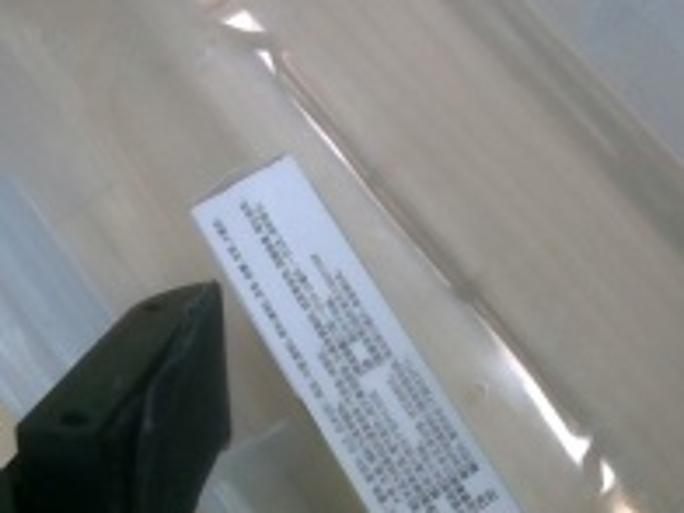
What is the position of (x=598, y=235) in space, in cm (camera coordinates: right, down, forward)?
(9.3, -0.8, 26.9)

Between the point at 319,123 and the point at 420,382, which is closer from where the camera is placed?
the point at 420,382

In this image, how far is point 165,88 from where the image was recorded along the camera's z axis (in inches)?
11.56

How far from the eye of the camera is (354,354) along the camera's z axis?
16.5 centimetres

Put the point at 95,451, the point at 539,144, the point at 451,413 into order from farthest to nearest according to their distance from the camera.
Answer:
the point at 539,144 > the point at 451,413 > the point at 95,451

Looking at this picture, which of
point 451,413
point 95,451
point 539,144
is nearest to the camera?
point 95,451

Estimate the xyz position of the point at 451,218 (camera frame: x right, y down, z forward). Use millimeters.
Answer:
(40, -14, 273)

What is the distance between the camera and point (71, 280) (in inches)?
6.85

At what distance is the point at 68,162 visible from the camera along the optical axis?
28.7cm

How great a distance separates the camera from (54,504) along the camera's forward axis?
0.069 metres

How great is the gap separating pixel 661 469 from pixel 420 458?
0.129 m

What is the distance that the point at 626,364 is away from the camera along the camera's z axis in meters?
0.255

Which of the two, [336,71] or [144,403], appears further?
[336,71]

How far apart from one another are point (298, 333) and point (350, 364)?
0.044 ft

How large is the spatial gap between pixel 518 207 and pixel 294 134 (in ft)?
0.284

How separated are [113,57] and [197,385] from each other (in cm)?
23.6

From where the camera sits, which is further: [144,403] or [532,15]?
[532,15]

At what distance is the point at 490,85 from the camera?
28.7cm

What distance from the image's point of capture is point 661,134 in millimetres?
278

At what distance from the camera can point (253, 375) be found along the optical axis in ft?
0.859

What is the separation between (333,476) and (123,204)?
12.3cm

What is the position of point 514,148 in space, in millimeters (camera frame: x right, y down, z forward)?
(65, -40, 280)
